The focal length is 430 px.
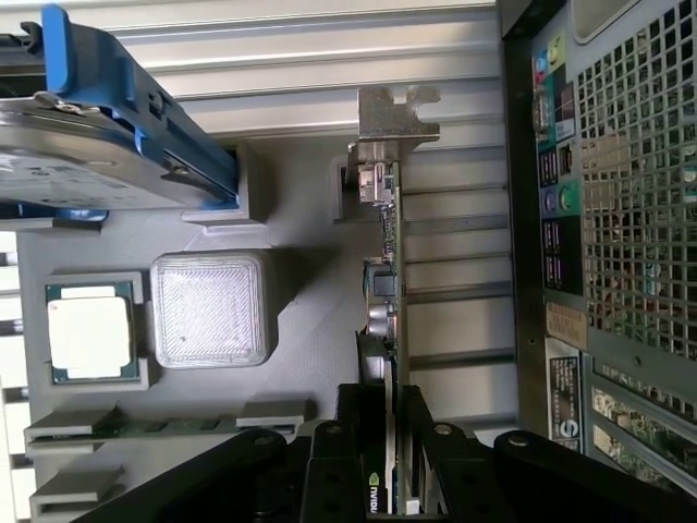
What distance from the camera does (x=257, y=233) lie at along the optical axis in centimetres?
23.9

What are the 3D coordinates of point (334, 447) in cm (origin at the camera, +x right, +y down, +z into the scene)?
(-0.3, 4.4, 10.3)

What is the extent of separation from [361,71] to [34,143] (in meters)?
0.178

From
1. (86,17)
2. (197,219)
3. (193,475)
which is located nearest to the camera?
(193,475)

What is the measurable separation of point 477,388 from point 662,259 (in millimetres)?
136

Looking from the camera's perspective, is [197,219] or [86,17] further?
[86,17]

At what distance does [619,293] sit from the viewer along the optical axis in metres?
0.168

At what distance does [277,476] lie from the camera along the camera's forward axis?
0.102 metres

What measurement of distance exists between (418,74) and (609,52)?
10.4cm

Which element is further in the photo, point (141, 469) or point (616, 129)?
point (141, 469)

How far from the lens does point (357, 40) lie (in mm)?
242

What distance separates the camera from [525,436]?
115mm

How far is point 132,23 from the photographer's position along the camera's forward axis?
0.784 feet

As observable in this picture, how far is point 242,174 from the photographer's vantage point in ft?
0.656

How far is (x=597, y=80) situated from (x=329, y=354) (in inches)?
7.23

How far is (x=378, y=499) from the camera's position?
0.157 metres

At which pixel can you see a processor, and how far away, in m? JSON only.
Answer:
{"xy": [93, 333], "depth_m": 0.226}

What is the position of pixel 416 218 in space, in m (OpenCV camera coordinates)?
(0.039, -0.027, 0.247)
